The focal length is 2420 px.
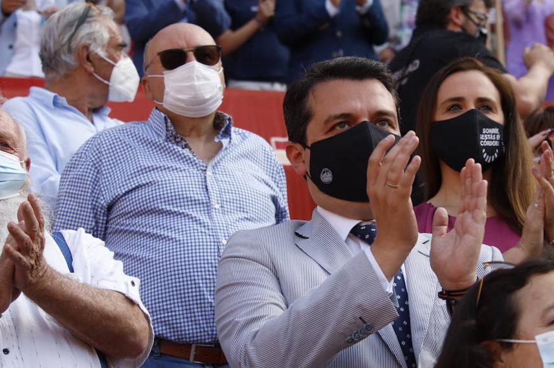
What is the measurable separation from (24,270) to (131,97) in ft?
14.6

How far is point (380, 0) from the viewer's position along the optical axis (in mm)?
19457

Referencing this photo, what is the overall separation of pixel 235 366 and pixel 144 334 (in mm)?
1109

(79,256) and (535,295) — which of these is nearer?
(535,295)

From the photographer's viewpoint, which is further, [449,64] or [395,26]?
[395,26]

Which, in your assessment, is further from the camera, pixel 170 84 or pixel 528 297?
pixel 170 84

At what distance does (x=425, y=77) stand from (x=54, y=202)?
2.08 meters

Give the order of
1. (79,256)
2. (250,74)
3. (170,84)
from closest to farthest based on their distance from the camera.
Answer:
1. (79,256)
2. (170,84)
3. (250,74)

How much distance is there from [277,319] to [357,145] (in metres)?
0.96

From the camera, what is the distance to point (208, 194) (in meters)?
9.60

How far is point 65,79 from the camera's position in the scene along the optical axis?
37.6 feet

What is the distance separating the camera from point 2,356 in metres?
7.53

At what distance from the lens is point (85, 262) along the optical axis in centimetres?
816

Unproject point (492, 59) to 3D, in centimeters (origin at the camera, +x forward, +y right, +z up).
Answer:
(1108, 99, 57)

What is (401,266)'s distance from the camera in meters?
6.91

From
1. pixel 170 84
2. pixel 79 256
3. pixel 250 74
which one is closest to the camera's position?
pixel 79 256

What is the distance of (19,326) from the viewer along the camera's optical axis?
7736 mm

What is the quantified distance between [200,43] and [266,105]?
13.1 feet

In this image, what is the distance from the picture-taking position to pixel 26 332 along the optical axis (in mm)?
7716

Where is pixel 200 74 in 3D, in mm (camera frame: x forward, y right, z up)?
(10692, -338, 483)

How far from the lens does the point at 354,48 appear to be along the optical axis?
17.2 metres

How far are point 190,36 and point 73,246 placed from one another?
287 cm

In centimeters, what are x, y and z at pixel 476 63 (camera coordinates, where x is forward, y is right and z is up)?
(959, 79, 48)
